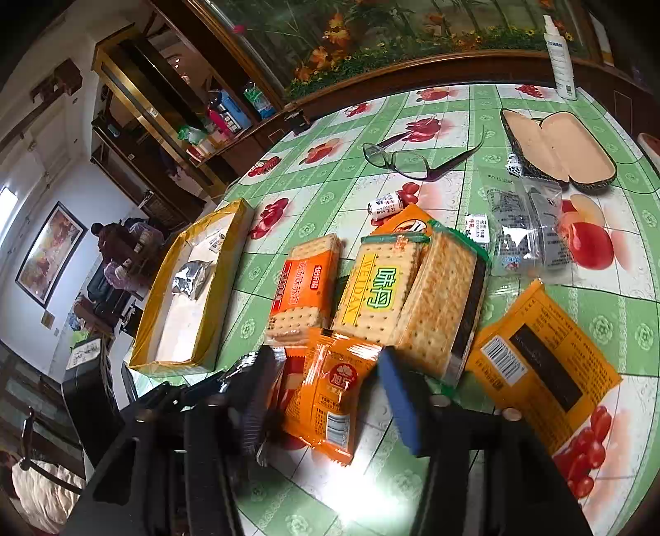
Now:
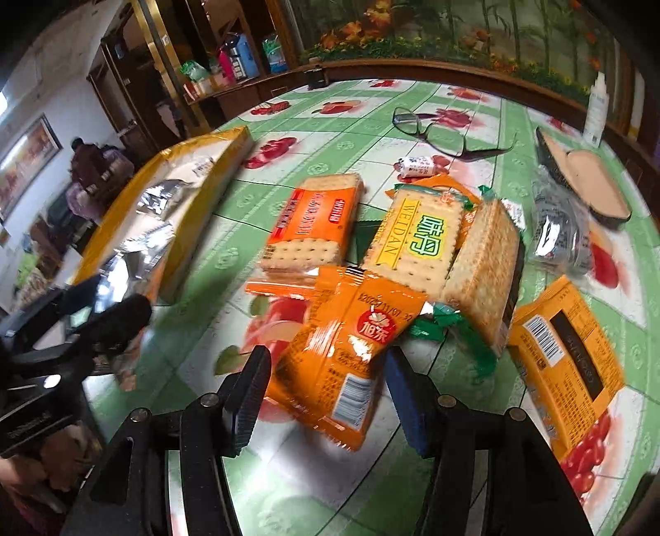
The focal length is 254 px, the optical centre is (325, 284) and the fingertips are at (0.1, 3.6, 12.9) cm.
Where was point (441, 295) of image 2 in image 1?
[390, 343]
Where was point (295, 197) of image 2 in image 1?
[286, 268]
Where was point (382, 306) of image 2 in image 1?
[346, 360]
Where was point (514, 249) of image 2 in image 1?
[468, 276]
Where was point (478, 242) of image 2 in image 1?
[417, 289]
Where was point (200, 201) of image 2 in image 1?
[217, 280]
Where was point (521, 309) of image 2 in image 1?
[485, 330]
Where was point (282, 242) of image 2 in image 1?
[280, 313]
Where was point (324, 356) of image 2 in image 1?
[312, 400]
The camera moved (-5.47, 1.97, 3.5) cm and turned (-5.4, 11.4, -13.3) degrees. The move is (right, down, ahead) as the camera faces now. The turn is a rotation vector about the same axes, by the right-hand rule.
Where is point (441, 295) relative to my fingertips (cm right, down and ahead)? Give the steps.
Same point in image 1: (390, 343)
Lens distortion: small
Corrected for the turn = (390, 343) rotated by (5.4, -11.4, 13.3) degrees = (326, 324)
Shift in x = 326 − 441 = -115 px
Pixels from centre = 326 − 325 = 1 px
Depth = (focal length × move right − pixels from centre × move ahead) / shift = (254 × (-5.47) − 1 × 3.5) / (-115) = (-1389.38 − 3.5) / (-115) = -1392.88 / (-115) = 12.1 cm
Right of the camera ≈ 5.9 cm
Down from the camera ≈ 0.5 cm
Offset = (right, down, depth) − fingertips = (5.9, 0.5, 12.1) − (0.1, 3.6, 12.9) = (5.8, -3.1, -0.8) cm
Is that point where the fingertips would close? no
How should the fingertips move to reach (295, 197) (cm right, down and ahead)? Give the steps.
Same point in image 1: (286, 268)
Lens distortion: small
Corrected for the turn = (286, 268) rotated by (5.4, -11.4, 13.3) degrees = (240, 227)
Shift in x = 240 − 295 = -55 px
Pixels from centre = 240 − 325 = -85 px
Depth = (focal length × move right − pixels from centre × move ahead) / shift = (254 × (-5.47) − (-85) × 3.5) / (-55) = (-1389.38 − (-297.5)) / (-55) = -1091.88 / (-55) = 19.9 cm
Right of the camera ≈ -2.4 cm
Down from the camera ≈ -7.2 cm
Offset = (right, down, depth) − fingertips = (-2.4, -7.2, 19.9) − (0.1, 3.6, 12.9) = (-2.5, -10.8, 7.0) cm
Is that point where the fingertips would close? no
